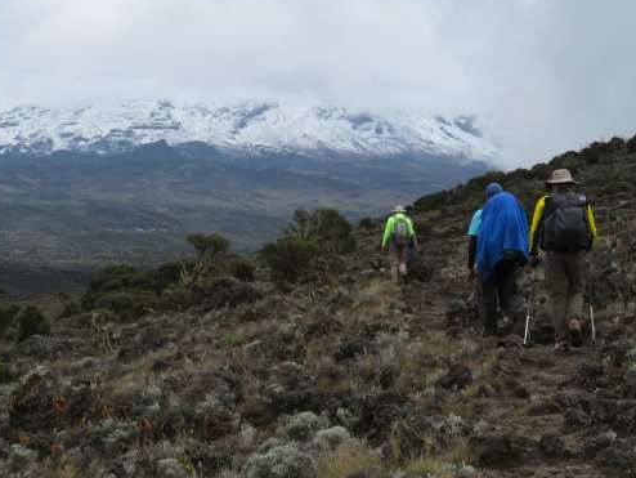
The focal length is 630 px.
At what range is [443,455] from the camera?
191 inches

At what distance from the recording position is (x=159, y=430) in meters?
7.39

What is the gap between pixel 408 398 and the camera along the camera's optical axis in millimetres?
6419

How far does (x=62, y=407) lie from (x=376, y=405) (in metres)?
4.63

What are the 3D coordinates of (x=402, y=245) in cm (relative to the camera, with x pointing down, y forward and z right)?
(15, 1447, 191)

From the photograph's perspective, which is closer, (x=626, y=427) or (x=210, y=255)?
(x=626, y=427)

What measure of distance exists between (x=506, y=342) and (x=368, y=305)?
4.41 metres

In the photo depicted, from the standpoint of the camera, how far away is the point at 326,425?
637cm

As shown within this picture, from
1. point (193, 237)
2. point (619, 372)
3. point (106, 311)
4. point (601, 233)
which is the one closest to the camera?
point (619, 372)

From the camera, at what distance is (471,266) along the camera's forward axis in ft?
29.7

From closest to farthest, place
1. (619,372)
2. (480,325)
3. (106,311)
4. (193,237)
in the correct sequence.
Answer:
(619,372) → (480,325) → (106,311) → (193,237)

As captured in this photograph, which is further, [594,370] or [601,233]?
[601,233]

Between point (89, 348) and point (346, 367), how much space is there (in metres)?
11.0

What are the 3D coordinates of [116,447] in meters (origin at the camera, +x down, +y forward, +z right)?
(2.33, 6.99, -2.25)

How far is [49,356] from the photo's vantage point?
1729 centimetres

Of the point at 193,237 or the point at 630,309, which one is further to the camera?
the point at 193,237

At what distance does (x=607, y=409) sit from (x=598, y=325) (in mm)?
3650

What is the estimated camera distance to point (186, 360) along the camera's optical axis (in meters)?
11.1

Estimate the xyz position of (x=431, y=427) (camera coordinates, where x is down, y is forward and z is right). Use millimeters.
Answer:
(1565, 5321, 943)

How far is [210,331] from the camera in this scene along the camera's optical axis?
14406 mm

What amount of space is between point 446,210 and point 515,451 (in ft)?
121

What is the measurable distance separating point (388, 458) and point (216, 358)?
630 centimetres

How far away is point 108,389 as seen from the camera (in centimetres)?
960
